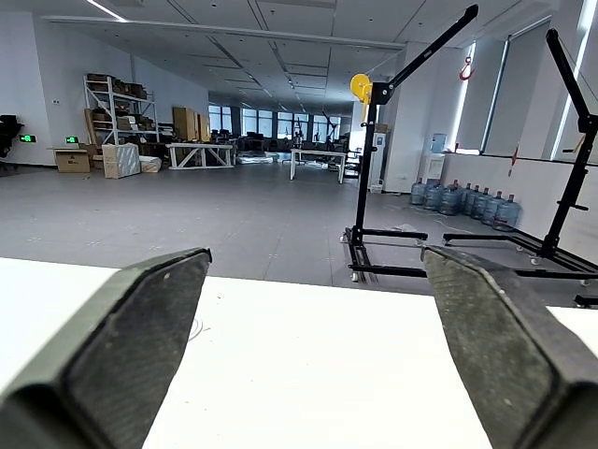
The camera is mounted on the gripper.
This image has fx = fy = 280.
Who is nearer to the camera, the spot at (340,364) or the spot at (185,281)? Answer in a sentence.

The nearer to the camera, of the spot at (340,364) and the spot at (185,281), is the spot at (185,281).

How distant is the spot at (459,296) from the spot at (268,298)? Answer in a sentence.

In the real scene, the spot at (268,298) and the spot at (459,296) are separated by 0.338 meters, point to point.

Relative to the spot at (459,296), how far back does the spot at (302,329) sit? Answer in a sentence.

Relative to the spot at (459,296), the spot at (302,329) is further back by 0.261 meters.

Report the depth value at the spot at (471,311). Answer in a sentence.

Relative to the camera, the spot at (471,311) sits at a depth of 0.073 meters.

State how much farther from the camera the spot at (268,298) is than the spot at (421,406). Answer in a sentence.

Along the optical axis, the spot at (268,298) is offset behind the spot at (421,406) by 0.143 meters.

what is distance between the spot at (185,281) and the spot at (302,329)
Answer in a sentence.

Measured in 3D, the distance from the spot at (185,281) to the spot at (302,329) is 0.277 meters.

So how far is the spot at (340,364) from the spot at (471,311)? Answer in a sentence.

distance from the spot at (340,364) to the spot at (471,311) is roughly 0.248 meters

